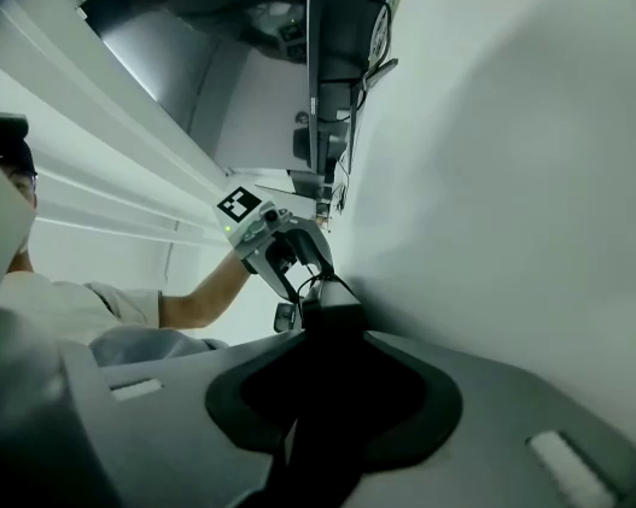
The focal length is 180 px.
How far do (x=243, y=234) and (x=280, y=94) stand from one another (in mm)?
273

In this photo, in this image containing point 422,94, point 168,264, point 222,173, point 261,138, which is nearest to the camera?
point 422,94

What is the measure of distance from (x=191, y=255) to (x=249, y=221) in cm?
281.6

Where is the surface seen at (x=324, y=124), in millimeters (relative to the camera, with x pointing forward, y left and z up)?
(381, -9, 312)

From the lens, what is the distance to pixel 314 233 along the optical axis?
0.257 meters

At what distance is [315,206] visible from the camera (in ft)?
3.755

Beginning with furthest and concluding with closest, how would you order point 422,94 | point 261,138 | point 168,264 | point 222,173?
point 168,264 → point 222,173 → point 261,138 → point 422,94

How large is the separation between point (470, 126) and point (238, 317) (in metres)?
2.699

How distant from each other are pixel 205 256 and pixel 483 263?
2904 millimetres

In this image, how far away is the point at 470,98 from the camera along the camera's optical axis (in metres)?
0.054

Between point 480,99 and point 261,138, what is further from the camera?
point 261,138

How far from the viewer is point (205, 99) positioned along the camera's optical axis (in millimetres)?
274

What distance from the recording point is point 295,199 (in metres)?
1.062

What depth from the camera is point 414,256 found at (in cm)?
11.2

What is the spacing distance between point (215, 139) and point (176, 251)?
2.772m

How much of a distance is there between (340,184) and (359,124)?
0.852ft

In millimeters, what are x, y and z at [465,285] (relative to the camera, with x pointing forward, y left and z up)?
(65, -63, -15)

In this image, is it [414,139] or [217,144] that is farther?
[217,144]

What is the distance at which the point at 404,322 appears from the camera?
11.7 centimetres

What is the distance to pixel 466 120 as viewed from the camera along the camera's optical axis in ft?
0.199

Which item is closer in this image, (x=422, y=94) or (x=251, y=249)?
(x=422, y=94)

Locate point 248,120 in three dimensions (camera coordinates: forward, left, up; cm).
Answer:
(34.9, 16.8, 30.4)

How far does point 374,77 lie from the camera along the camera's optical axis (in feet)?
0.680
